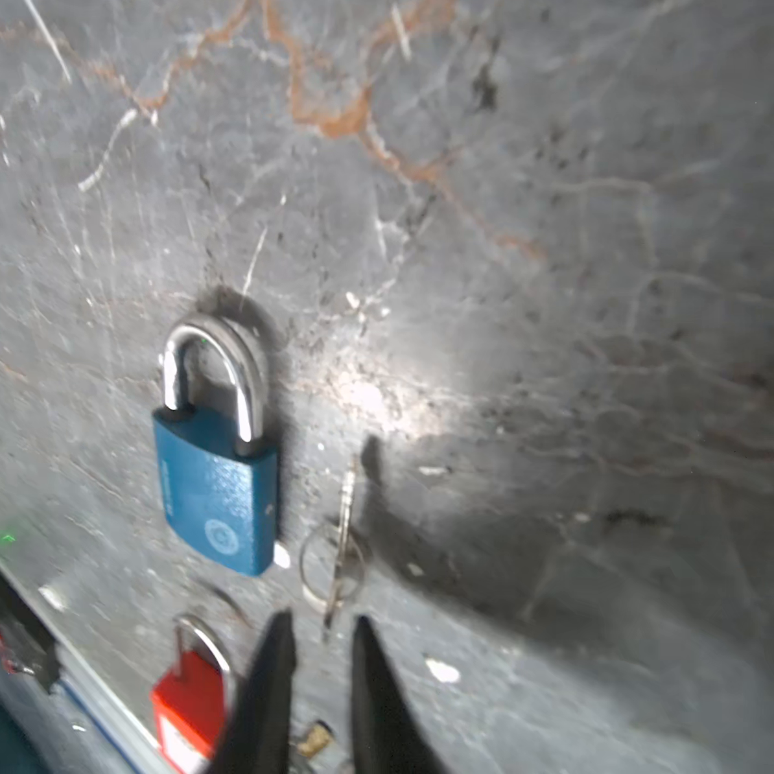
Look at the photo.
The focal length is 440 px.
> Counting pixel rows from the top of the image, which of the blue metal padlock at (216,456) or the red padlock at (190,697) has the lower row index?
the blue metal padlock
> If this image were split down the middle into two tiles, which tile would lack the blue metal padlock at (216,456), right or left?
right
